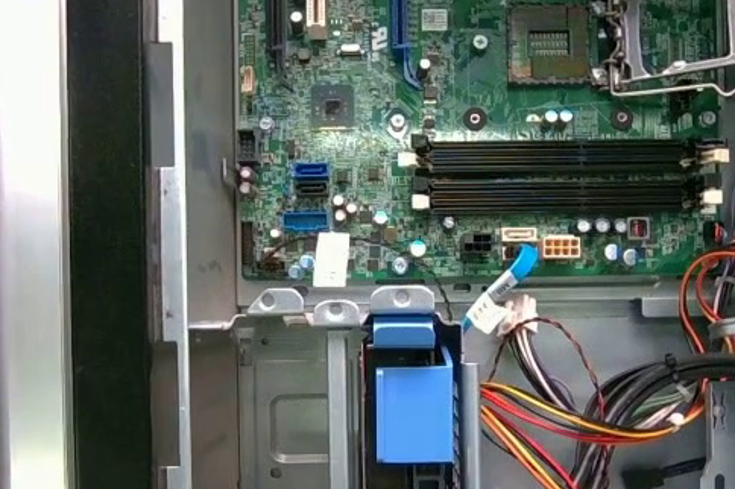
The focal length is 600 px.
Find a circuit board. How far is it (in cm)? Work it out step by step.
Pixel: (336, 102)
Edge pixels: (240, 113), (716, 113)
Apparent size = 716 - 240 = 476 px
True size ≈ 24.1 cm
Depth = focal length · true size / apparent size = 600 · 24.1 / 476 = 30.4 cm
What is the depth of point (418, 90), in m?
0.30
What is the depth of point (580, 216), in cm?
30.2
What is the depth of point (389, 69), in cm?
30.4
